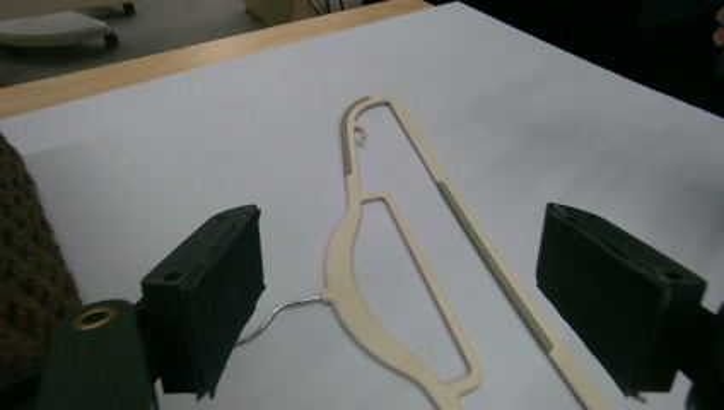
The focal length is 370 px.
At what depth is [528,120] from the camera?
1.293 feet

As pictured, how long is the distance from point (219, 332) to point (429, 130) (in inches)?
12.75

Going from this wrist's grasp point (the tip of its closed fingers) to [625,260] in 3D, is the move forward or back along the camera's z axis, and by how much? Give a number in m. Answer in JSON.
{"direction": "back", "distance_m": 0.044}

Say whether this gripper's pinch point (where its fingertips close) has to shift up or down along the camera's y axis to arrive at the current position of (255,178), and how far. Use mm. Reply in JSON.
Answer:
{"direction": "up", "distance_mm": 29}

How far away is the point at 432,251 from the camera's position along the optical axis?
267 mm

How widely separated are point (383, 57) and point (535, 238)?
295 mm

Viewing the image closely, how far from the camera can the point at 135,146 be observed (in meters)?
0.314

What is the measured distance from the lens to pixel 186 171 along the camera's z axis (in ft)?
0.981

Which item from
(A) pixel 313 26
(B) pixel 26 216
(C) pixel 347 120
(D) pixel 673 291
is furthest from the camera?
(A) pixel 313 26

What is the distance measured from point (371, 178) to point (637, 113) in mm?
339

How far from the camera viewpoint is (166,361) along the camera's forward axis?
65 mm

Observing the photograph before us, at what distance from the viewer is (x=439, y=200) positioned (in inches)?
11.88

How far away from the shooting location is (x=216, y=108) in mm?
359

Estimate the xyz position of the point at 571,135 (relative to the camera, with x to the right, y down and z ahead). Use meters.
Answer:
(0.216, -0.072, 0.381)

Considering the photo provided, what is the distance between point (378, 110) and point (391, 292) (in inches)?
8.26

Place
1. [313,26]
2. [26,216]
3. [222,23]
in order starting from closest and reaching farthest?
[26,216]
[313,26]
[222,23]

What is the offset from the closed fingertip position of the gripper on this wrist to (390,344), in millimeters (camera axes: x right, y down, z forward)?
(7, 74, 105)

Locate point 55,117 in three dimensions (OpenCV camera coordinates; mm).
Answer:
(-276, -79, 330)

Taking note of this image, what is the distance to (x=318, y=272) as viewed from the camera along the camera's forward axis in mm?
248

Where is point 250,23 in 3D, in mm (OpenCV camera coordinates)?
(-564, -916, 1854)

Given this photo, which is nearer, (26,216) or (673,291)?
(673,291)

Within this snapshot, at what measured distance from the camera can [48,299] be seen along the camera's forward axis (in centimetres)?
16.7

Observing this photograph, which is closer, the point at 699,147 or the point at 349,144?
the point at 349,144

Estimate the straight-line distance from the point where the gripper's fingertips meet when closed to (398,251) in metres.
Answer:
0.154

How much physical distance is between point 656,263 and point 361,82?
38.3cm

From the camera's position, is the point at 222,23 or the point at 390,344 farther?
the point at 222,23

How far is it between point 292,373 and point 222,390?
3.7 cm
